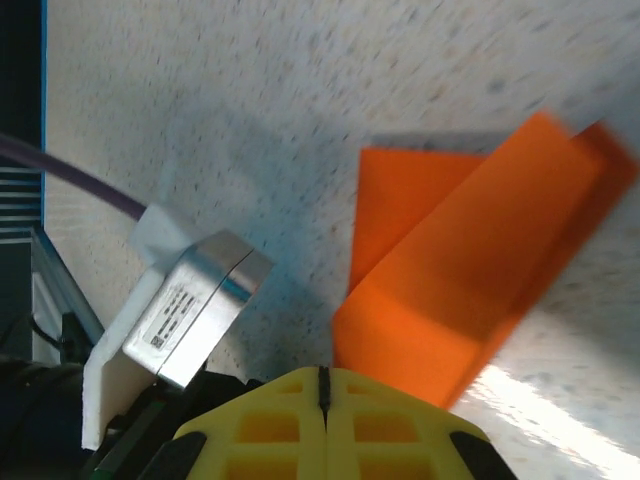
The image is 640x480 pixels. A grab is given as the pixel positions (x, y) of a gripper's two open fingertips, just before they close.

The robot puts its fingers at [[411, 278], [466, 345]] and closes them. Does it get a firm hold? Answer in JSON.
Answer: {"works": false, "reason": "too_narrow"}

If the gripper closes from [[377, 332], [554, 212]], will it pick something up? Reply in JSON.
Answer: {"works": false, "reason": "too_narrow"}

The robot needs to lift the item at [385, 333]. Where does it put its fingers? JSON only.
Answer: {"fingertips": [[374, 217], [553, 370]]}

